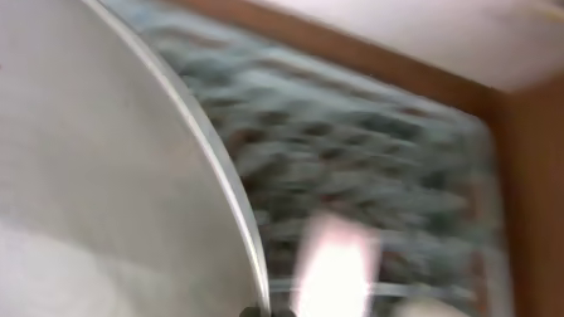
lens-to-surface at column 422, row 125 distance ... 54.8cm
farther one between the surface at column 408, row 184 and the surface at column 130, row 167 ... the surface at column 408, row 184
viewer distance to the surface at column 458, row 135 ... 54.9cm
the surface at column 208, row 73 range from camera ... 43.0cm
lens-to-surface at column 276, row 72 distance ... 43.9cm
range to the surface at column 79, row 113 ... 10.2cm
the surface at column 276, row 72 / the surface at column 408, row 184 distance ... 23.2cm
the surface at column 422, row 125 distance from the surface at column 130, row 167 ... 50.0cm
